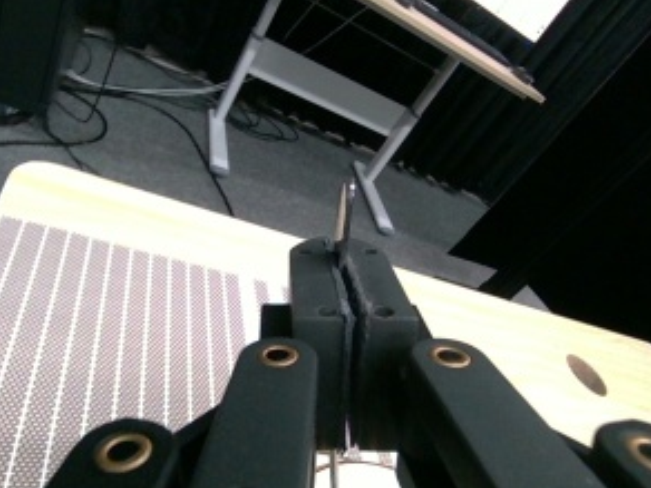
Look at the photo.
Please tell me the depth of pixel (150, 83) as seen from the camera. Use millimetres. about 1918 millimetres
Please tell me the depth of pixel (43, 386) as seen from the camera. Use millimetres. about 216 millimetres
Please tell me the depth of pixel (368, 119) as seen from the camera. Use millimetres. about 2096 millimetres
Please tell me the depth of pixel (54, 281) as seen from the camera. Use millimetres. about 259 millimetres
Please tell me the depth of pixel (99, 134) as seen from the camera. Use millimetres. about 1507 millimetres
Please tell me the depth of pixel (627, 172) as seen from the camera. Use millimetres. about 1527 millimetres
